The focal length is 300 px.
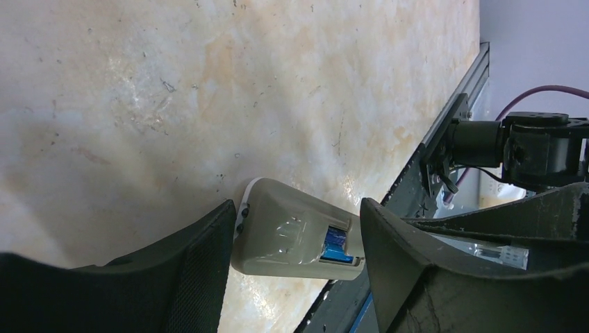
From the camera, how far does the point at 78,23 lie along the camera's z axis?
0.318ft

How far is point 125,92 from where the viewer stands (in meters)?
0.110

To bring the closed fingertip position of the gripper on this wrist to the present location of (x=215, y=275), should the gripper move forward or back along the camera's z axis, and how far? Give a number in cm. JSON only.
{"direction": "back", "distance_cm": 4.2}

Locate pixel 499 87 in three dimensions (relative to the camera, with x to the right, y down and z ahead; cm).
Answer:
(42.4, -16.8, 63.1)

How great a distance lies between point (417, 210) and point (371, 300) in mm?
134

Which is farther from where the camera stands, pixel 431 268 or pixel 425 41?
pixel 425 41

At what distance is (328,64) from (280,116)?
59 millimetres

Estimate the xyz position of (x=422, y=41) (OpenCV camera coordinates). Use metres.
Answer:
(0.136, -0.138, 0.328)

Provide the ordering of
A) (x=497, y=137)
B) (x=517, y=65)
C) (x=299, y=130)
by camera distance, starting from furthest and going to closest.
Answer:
(x=517, y=65)
(x=497, y=137)
(x=299, y=130)

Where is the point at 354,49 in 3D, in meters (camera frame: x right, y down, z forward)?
(0.042, -0.088, 0.226)

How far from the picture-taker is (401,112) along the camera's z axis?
30.5 centimetres

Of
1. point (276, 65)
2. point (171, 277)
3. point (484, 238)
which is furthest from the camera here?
point (276, 65)

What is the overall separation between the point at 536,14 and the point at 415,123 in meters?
0.406

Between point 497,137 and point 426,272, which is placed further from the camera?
point 497,137

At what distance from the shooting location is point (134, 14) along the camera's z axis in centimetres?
10.9

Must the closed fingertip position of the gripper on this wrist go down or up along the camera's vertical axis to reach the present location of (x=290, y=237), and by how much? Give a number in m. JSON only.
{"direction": "down", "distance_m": 0.018}

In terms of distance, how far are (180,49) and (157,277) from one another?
0.097m

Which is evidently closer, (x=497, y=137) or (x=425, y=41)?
(x=425, y=41)

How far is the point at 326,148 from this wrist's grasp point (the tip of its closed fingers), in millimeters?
73

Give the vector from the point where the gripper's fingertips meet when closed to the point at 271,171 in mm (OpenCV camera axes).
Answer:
(-16, -16, 24)

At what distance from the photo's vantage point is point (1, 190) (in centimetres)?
8.8

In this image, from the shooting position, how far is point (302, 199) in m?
0.167

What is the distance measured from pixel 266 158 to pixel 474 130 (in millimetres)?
332

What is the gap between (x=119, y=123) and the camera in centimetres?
11.0

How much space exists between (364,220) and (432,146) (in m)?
0.275

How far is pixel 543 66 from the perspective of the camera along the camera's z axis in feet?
1.848

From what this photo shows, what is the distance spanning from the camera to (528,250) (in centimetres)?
12.6
